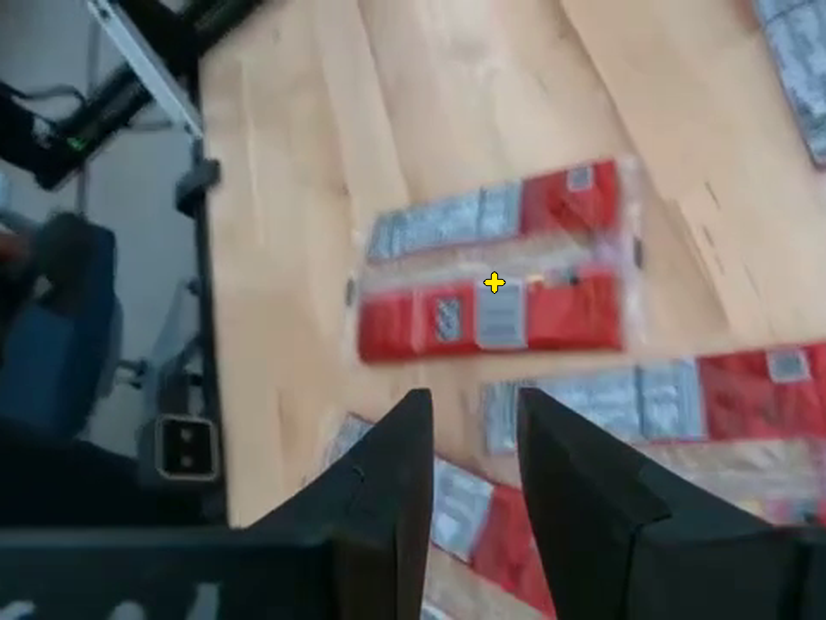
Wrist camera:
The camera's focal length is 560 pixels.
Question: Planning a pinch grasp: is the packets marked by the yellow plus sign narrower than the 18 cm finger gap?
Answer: Yes

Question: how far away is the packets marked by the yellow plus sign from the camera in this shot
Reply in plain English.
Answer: 30.4 cm, roughly.

